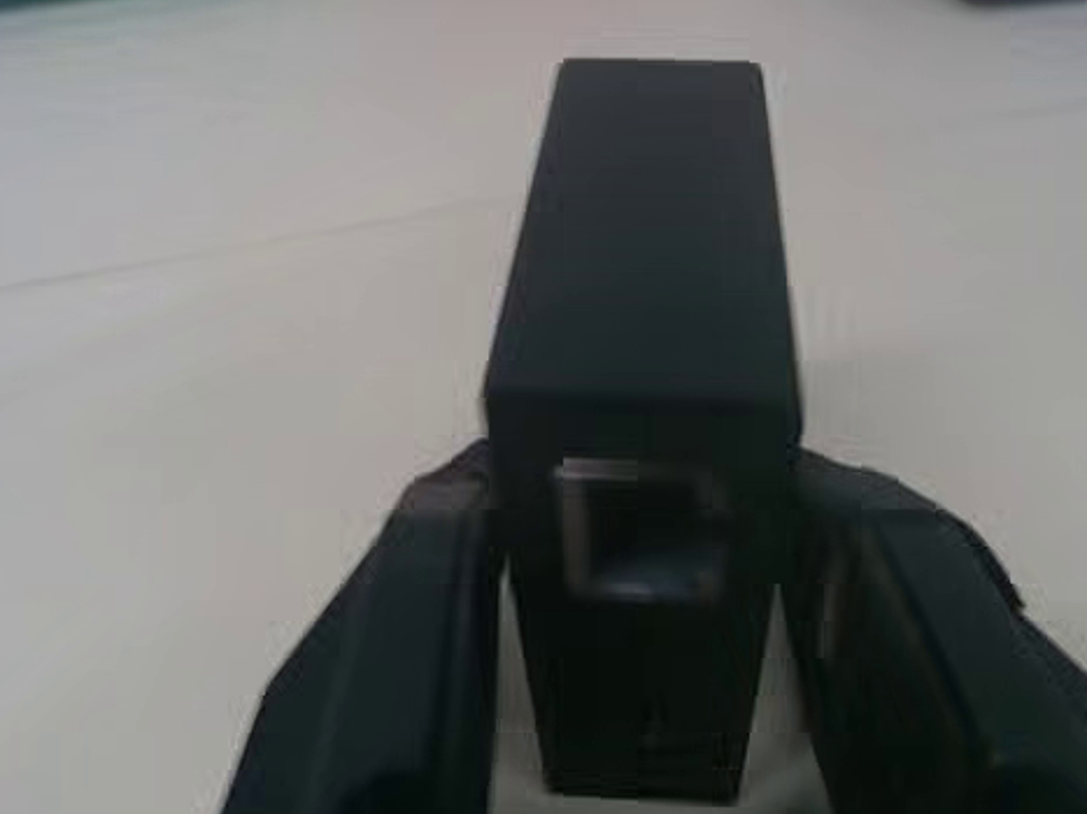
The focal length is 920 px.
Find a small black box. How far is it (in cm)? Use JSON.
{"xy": [643, 396], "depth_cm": 7.1}
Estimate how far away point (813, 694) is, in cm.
9.0
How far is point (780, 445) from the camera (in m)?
0.07
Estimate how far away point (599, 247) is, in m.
0.09
